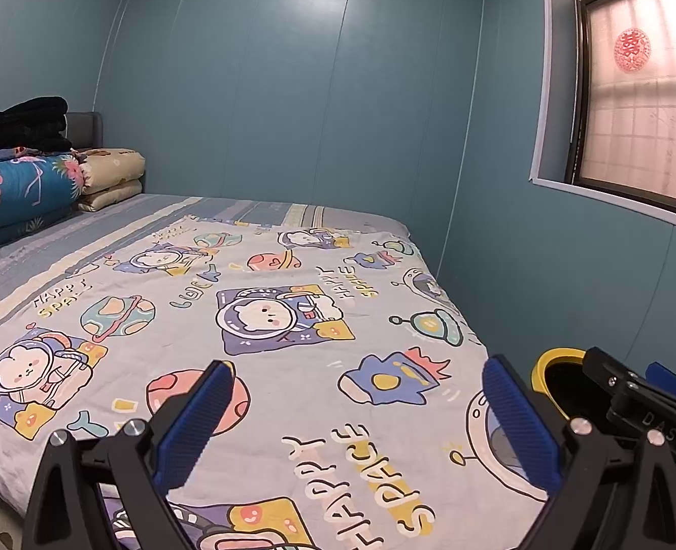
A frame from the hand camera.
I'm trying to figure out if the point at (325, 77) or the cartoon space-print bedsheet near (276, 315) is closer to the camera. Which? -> The cartoon space-print bedsheet near (276, 315)
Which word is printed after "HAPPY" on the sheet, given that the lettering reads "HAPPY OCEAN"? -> The lettering doesn't say "HAPPY OCEAN"; it reads "HAPPY SPACE".
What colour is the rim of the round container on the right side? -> The rim of the container is yellow.
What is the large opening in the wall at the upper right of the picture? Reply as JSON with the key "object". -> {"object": "window"}
